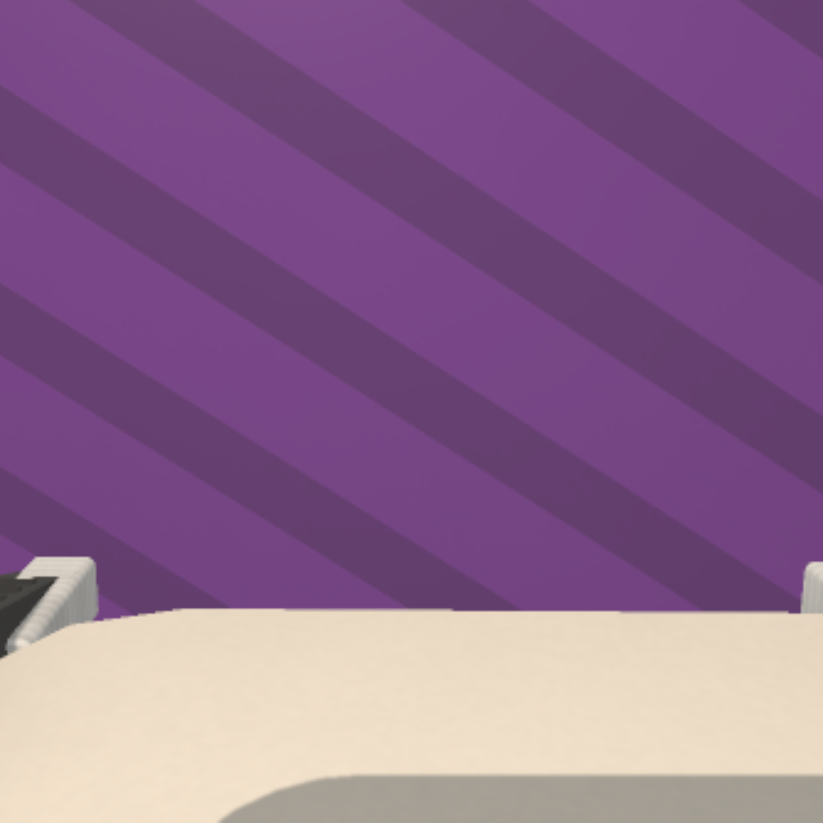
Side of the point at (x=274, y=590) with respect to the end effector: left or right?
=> Left!
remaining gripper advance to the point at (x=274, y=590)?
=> 1.2 in or so.
